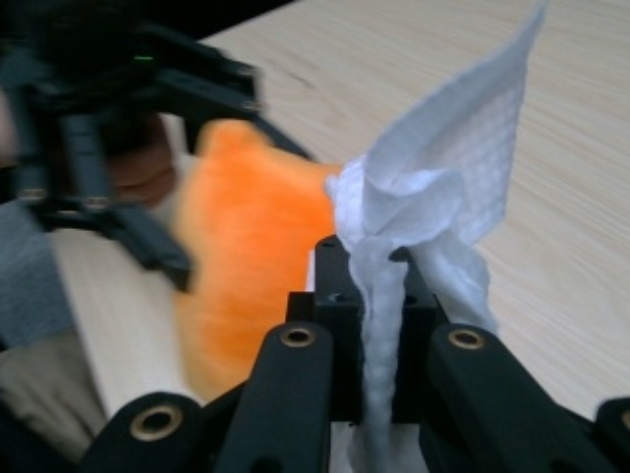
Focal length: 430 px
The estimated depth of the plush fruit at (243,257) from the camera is 13.3 cm.
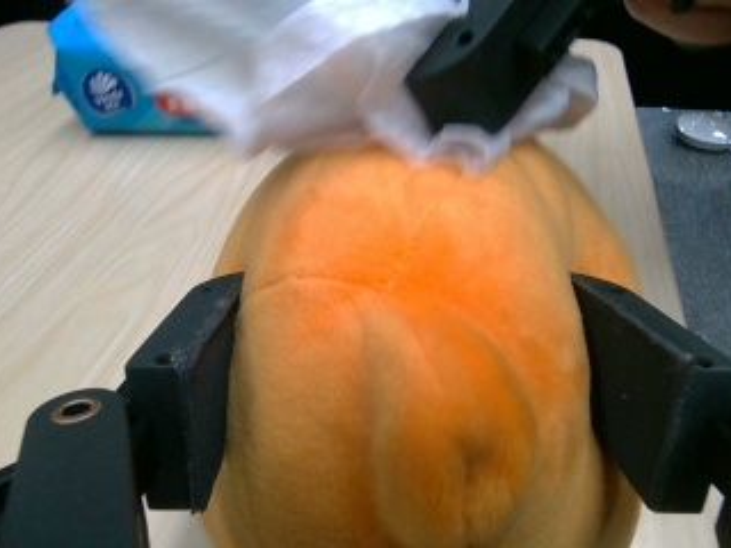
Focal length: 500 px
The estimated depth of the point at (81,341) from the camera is 20.7 cm.
